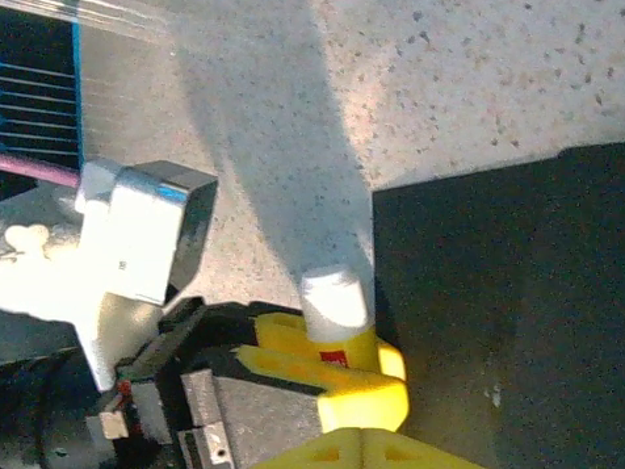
<question>Need to know if the spot at pixel (225, 431) is further from the camera than the spot at pixel (596, 321).</question>
<answer>Yes.</answer>
<question>Depth reading at the spot at pixel (612, 457)?</question>
<answer>The camera is 5.4 in from the spot at pixel (612, 457).</answer>
<question>From the spot at pixel (596, 321), how far is the spot at pixel (38, 273)?</question>
<answer>Straight line: 20.0 in.</answer>
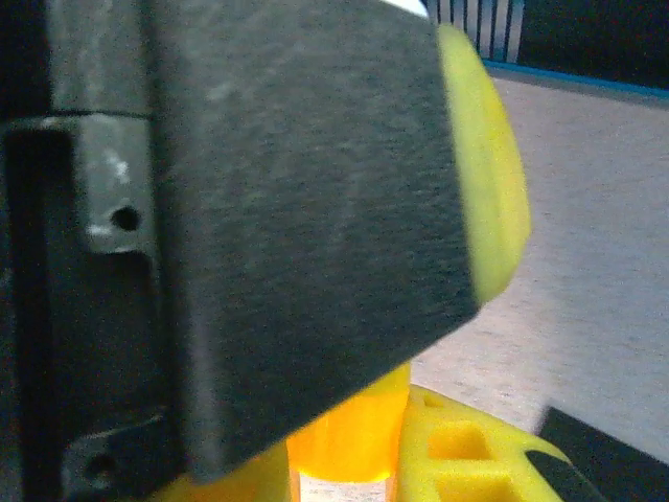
<question>Need to know if the spot at pixel (555, 224) is further from the camera than the spot at pixel (168, 116).</question>
<answer>Yes.</answer>
<question>Depth reading at the spot at pixel (231, 419)?</question>
<answer>The camera is 1.5 in from the spot at pixel (231, 419).</answer>
<question>From the spot at pixel (555, 224), how far is the spot at pixel (602, 391)?</question>
<answer>Straight line: 6.2 in.</answer>
